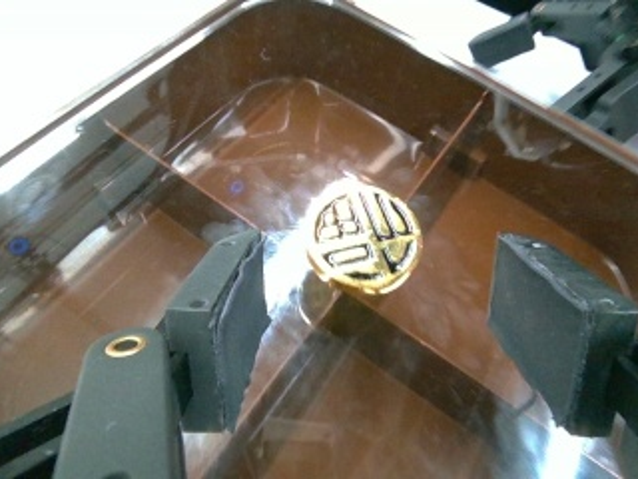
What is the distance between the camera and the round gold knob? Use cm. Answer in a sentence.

The round gold knob has a depth from the camera of 12.3 cm.

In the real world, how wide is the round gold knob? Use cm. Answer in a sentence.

The physical width of the round gold knob comes out to 3.3 cm.

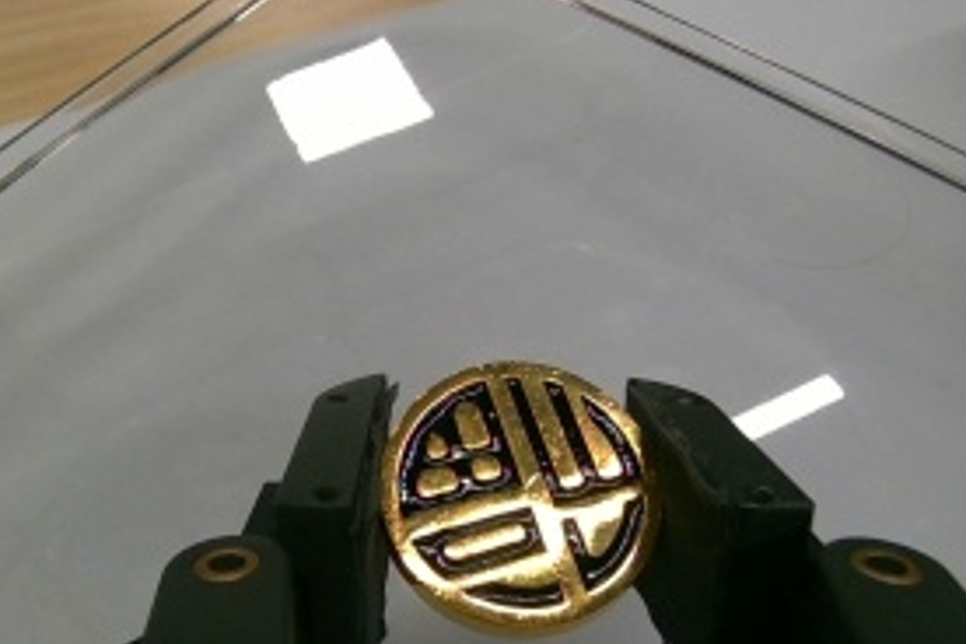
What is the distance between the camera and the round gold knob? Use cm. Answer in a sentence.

The round gold knob has a depth from the camera of 8.9 cm.

